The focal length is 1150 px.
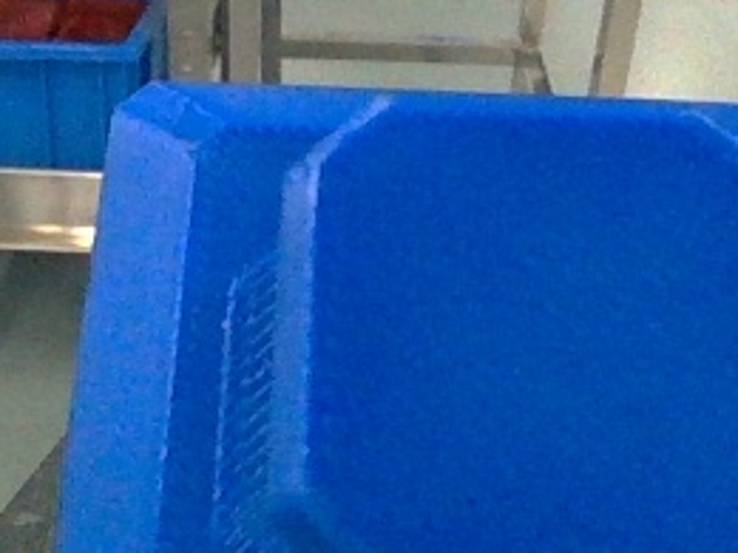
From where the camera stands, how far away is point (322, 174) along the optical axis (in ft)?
0.21

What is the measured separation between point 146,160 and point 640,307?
0.098 ft

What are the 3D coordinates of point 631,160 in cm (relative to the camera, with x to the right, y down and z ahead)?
(1.5, -0.7, 6.8)

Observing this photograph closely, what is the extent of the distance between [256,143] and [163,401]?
1.6cm

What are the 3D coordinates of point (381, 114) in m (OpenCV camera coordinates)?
(0.001, -0.009, 0.065)

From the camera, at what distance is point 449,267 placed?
0.06 metres

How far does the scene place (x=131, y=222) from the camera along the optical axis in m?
0.07

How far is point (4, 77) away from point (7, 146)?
0.284 feet

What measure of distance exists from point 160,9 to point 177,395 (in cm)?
140.5

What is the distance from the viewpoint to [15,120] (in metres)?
1.31

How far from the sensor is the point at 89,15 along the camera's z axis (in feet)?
5.24

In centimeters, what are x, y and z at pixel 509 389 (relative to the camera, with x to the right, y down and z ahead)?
(0.8, 0.6, 6.3)

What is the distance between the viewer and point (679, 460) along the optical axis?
0.06 meters

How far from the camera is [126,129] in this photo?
0.07 m

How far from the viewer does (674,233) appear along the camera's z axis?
0.07m

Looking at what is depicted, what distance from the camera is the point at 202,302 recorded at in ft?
0.21

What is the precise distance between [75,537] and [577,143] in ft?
0.12
